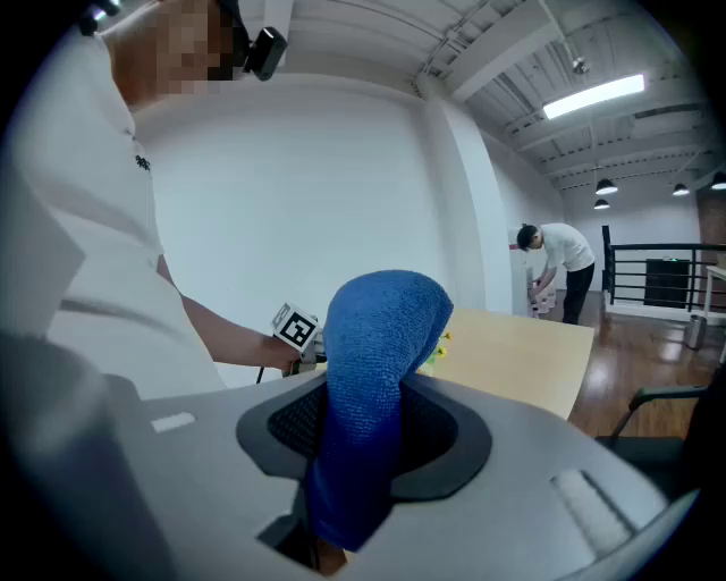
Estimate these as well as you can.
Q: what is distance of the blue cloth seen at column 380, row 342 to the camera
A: approximately 8.3cm
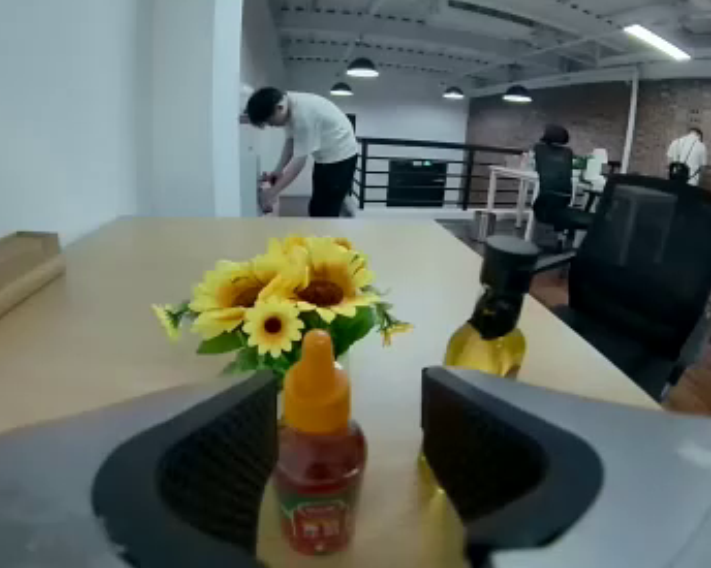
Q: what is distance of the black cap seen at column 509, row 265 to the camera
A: approximately 17.3cm
